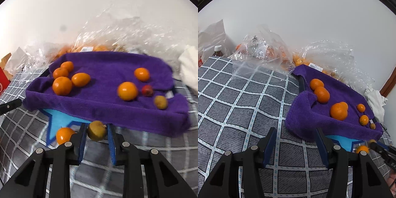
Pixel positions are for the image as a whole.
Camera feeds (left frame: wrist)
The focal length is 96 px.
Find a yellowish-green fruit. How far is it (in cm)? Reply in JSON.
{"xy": [97, 130], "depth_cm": 11.2}
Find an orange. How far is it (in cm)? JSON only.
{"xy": [64, 135], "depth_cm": 11.7}
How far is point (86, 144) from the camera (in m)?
0.132
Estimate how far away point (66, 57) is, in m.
0.302
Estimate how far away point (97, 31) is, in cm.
32.0
